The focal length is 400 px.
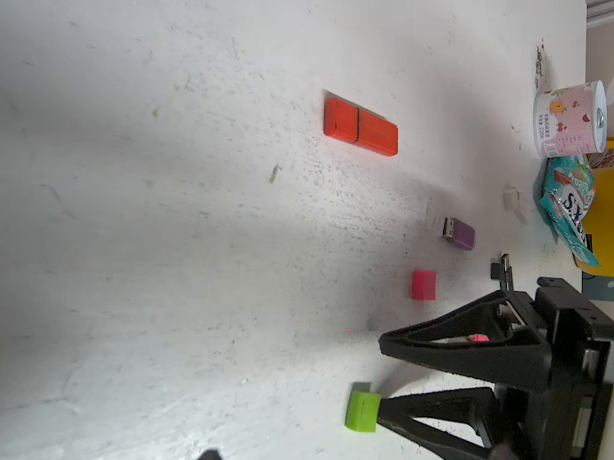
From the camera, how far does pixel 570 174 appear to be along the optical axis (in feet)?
1.499

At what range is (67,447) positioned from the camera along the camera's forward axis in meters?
0.122

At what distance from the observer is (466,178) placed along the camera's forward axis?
310 millimetres

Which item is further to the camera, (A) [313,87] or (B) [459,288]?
(B) [459,288]

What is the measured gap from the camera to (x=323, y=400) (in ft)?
0.640

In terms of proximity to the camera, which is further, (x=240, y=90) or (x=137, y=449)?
(x=240, y=90)

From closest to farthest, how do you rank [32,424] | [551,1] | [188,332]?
1. [32,424]
2. [188,332]
3. [551,1]

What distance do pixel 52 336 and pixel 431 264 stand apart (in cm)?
21.5

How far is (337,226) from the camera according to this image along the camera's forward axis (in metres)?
0.203

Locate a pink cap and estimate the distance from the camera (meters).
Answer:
(424, 284), 0.250 meters

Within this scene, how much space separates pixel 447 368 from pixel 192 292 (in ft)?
0.402

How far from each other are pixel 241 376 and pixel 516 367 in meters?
0.120

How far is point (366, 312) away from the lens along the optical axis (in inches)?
8.63

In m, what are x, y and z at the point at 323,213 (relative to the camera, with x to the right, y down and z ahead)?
(0.009, -0.007, 0.196)

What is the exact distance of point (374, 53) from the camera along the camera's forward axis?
22.7 cm

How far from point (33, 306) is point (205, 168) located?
65 millimetres

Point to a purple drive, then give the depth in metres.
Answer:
(460, 233), 0.288 metres

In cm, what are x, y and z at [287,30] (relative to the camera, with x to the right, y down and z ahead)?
(-0.7, -8.2, 18.1)

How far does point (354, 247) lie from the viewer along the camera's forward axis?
21.2 cm

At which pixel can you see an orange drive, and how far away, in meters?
[367, 126], 0.207 meters
